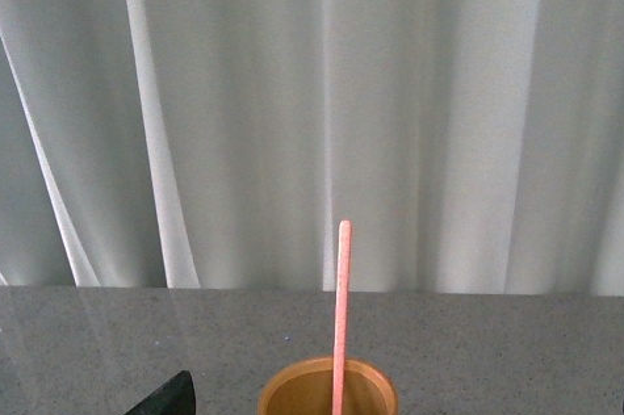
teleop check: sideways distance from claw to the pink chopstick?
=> Left 0.017 m.
